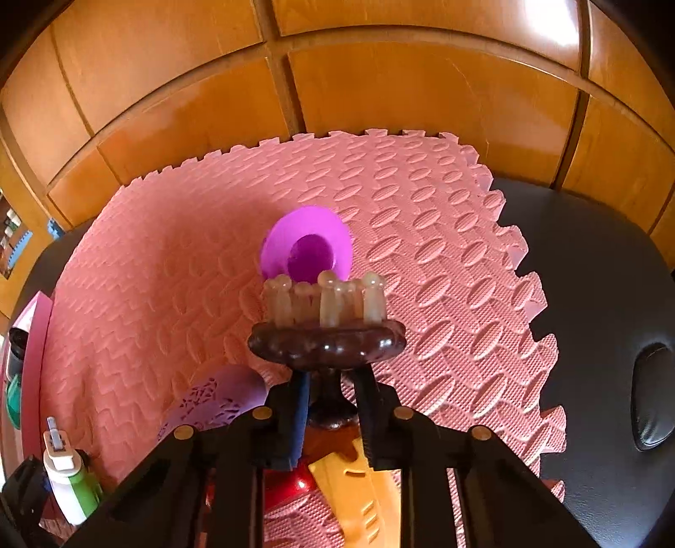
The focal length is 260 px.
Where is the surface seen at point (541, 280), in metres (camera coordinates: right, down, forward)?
(0.149, -0.010, 0.141)

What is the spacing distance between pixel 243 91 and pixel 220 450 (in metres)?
0.352

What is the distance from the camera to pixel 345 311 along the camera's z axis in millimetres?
89

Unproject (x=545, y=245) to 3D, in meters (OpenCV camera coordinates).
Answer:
(0.176, -0.040, 0.159)

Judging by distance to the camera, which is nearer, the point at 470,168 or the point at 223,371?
the point at 223,371

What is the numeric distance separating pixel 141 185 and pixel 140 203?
0.076 m

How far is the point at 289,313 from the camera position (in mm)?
92

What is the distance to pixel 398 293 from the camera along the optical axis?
0.150 metres

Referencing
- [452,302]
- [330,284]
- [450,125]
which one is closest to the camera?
[330,284]

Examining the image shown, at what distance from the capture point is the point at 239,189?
0.234m

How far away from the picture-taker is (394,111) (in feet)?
0.807

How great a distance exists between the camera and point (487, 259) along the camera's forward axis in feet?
0.502

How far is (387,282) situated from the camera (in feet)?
0.504

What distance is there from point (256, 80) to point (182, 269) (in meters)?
0.240

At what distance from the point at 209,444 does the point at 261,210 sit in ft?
0.618

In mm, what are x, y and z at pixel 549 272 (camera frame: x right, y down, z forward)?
(162, -16, 144)

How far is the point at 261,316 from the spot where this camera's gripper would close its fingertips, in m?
0.056

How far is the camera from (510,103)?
192 millimetres

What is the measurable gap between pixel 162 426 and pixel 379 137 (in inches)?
12.90

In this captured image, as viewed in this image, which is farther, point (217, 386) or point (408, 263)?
point (408, 263)

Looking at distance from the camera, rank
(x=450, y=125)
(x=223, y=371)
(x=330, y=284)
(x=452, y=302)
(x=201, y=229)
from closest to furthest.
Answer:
(x=330, y=284) < (x=223, y=371) < (x=452, y=302) < (x=201, y=229) < (x=450, y=125)

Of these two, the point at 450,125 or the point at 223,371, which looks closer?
the point at 223,371

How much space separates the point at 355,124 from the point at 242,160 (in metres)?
0.144

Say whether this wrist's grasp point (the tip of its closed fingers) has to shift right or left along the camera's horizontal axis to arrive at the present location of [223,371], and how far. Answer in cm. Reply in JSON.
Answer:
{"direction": "left", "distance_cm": 5.3}

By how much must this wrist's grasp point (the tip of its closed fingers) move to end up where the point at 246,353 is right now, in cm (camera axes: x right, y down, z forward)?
(-5.1, -0.2, 1.2)

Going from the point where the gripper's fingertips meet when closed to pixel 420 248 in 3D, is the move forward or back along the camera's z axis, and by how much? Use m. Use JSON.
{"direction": "forward", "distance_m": 0.035}

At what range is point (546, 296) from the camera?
133mm
